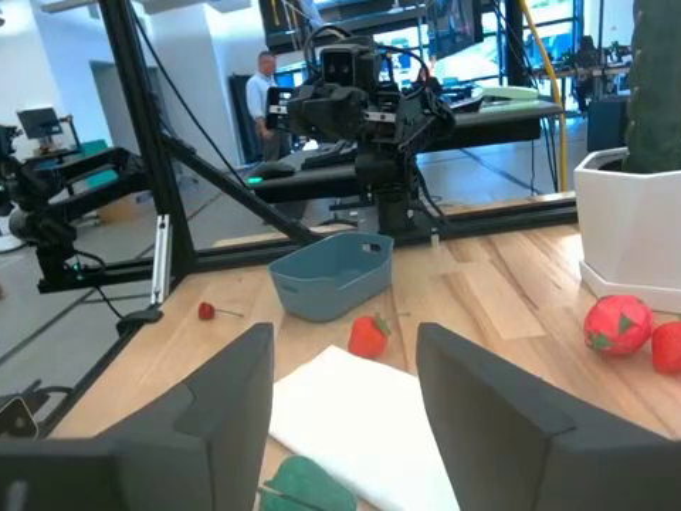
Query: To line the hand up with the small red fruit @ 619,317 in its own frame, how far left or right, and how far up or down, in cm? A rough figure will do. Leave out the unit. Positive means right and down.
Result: (24, 12)
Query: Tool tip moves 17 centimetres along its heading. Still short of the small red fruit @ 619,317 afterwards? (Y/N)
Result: Y.
